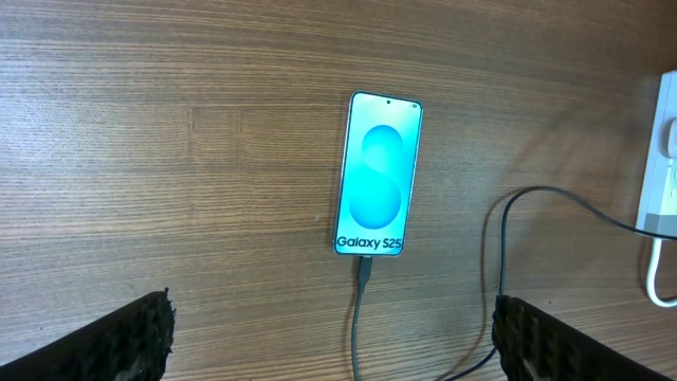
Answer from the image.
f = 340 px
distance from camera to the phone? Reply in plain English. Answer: The distance from the camera to the phone is 0.308 metres.
